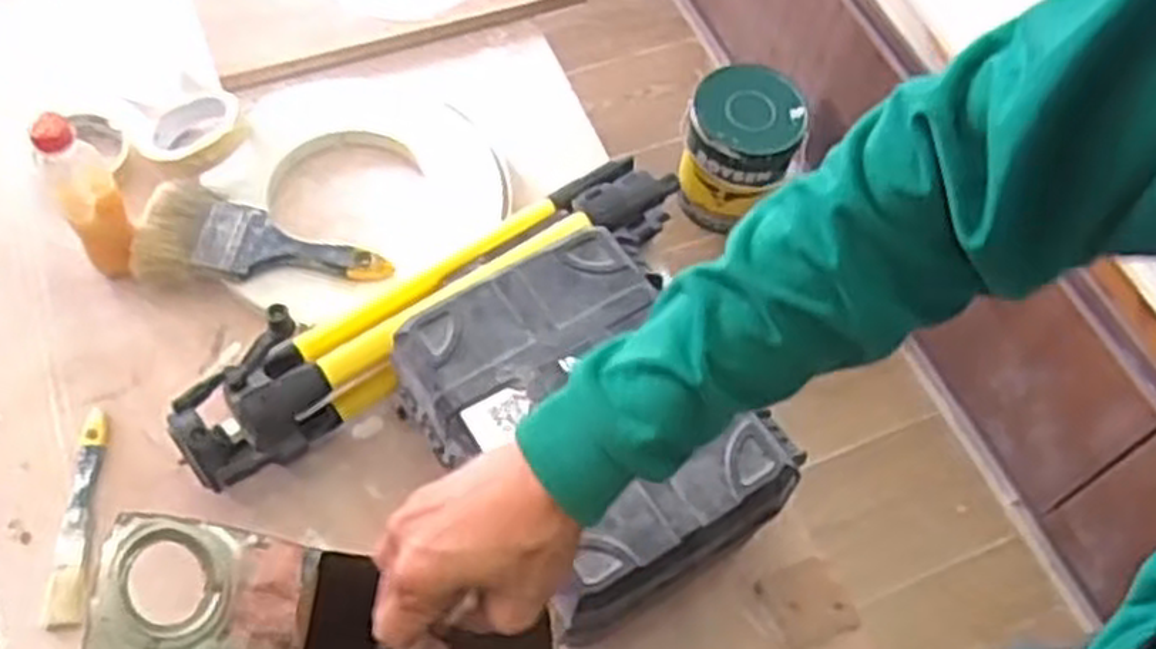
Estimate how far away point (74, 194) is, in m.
0.832
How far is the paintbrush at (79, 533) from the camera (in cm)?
81.3
